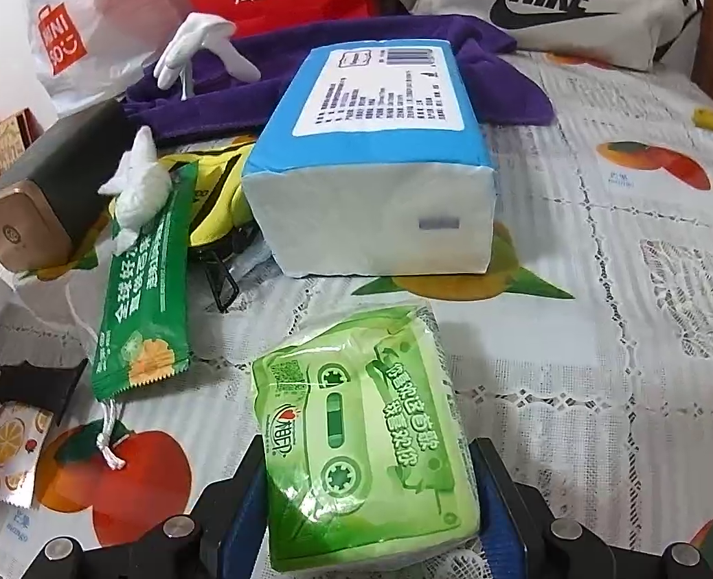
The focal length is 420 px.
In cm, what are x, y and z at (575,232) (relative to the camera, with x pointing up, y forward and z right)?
(2.9, 18.1, 10.3)

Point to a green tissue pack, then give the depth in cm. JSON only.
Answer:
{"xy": [364, 442], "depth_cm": 9.7}

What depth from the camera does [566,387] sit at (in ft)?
0.422

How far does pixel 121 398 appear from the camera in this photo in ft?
0.496

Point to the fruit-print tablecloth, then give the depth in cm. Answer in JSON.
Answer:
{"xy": [707, 352], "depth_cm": 12.6}

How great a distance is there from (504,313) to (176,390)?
13.0cm

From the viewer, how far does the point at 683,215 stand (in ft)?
0.601

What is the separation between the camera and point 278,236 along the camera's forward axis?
0.162m

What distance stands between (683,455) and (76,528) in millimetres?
220

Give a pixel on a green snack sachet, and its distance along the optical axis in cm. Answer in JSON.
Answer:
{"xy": [144, 291], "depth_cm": 16.1}

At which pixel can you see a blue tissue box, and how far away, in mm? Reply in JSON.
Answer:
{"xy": [374, 160], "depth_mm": 136}

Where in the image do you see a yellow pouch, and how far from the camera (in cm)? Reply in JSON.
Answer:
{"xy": [216, 195], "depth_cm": 19.6}

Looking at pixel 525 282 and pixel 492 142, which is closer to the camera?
pixel 525 282

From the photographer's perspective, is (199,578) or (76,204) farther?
(76,204)

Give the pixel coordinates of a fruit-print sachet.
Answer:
(3,452)

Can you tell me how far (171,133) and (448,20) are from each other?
0.293 m

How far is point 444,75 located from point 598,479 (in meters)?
0.181

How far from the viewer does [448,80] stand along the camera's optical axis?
176mm

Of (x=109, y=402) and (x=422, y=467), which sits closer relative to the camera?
(x=422, y=467)

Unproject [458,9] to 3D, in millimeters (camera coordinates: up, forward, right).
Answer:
(309, 377, 105)

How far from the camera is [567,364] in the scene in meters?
0.135

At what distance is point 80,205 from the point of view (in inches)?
9.25

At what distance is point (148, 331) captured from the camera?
0.148 m
